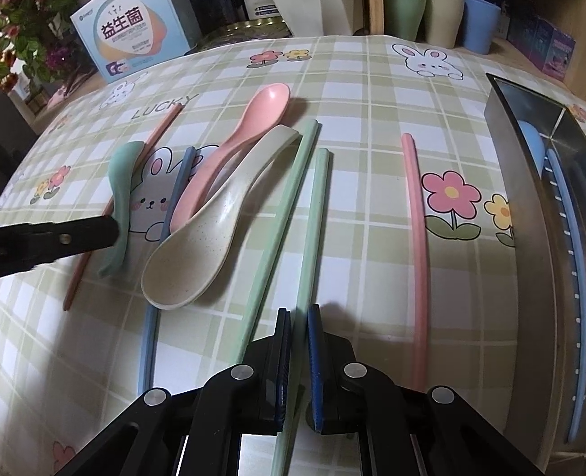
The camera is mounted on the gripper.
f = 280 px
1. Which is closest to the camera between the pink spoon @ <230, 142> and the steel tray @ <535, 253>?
The steel tray.
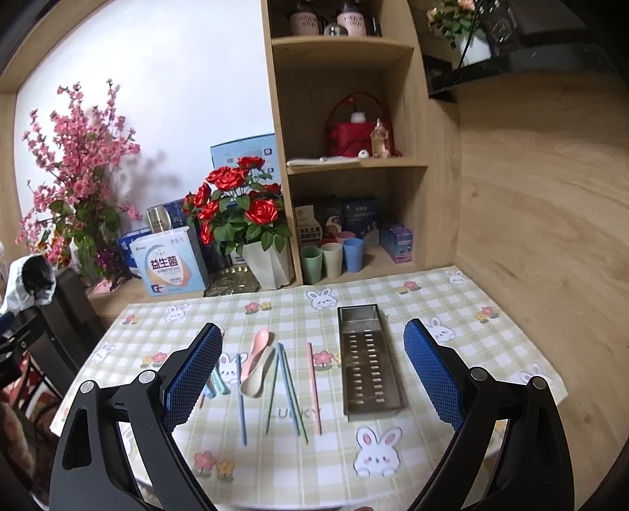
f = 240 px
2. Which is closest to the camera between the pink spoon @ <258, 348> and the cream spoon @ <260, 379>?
The cream spoon.
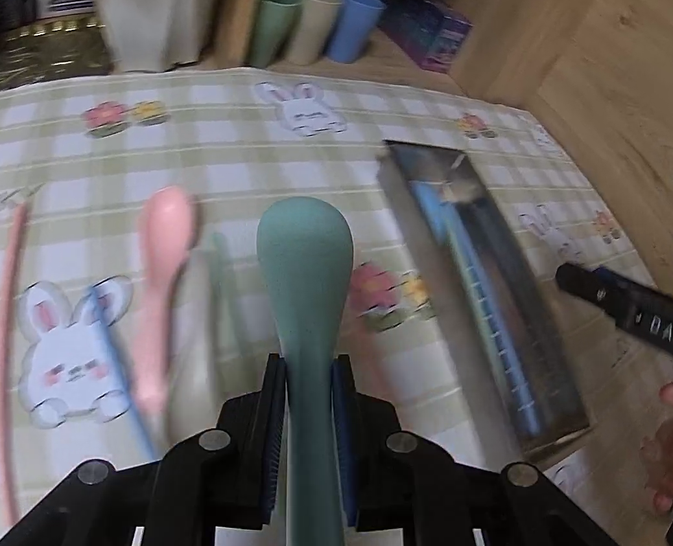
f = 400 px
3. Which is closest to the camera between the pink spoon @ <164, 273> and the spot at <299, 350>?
The spot at <299, 350>.
